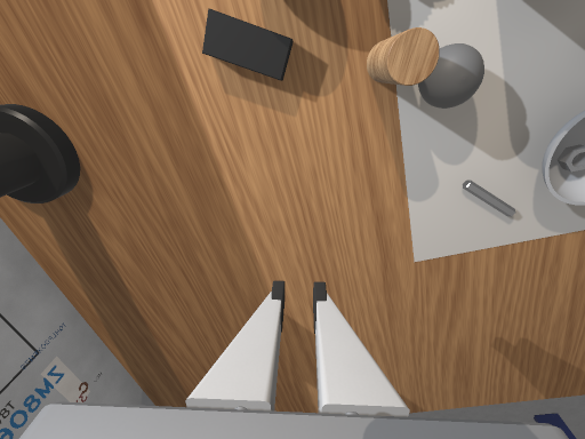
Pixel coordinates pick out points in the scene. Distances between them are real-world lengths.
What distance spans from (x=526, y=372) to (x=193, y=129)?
0.518m

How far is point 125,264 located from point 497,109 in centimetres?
40.7

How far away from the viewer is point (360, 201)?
281 millimetres

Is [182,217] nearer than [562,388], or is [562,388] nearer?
[182,217]

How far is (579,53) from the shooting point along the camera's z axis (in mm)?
216

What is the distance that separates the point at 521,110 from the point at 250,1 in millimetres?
236

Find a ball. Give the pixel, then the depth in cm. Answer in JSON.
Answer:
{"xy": [454, 77], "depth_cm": 19.1}

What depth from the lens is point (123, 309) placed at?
364 mm

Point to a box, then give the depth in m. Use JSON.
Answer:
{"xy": [246, 45], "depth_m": 0.207}

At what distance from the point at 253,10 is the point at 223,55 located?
42 millimetres

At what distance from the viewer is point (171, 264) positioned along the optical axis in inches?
12.91

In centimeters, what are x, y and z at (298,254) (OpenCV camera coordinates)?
(0.7, 3.9, 31.3)

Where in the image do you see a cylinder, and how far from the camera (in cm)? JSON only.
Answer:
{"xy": [405, 57], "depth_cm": 16.6}

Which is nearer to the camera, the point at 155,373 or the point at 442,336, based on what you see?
the point at 442,336

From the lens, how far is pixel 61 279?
1.135 feet

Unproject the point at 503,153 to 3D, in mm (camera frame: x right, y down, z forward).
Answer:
(189, -59, 253)

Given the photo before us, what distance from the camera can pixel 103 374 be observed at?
1.265 ft

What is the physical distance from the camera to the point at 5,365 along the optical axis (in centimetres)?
28.5

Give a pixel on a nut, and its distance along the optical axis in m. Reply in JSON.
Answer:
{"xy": [570, 156], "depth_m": 0.238}

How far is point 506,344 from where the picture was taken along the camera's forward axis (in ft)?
1.192
